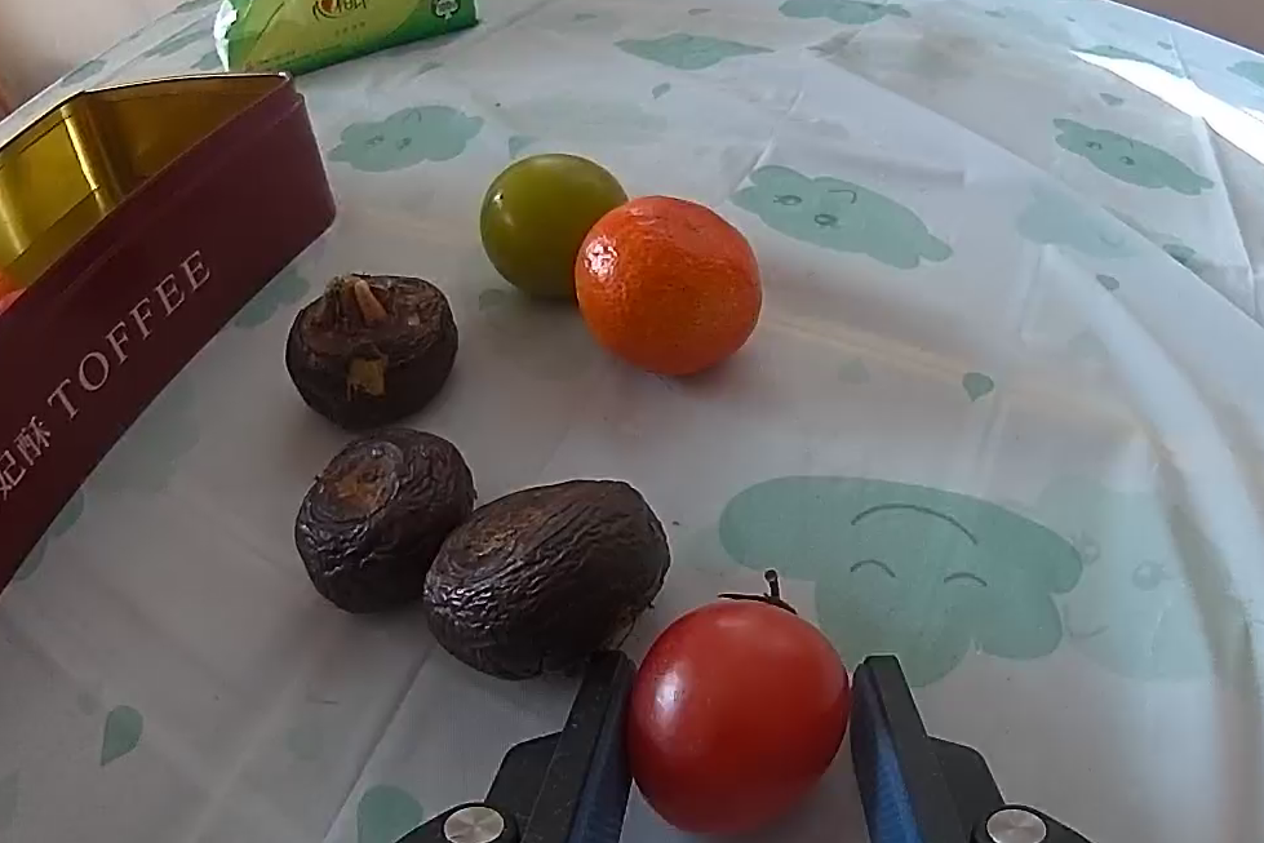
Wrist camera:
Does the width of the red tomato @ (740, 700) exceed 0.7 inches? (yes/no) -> Yes
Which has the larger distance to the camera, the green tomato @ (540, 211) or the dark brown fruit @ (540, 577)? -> The green tomato
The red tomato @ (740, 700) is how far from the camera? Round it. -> About 4 inches
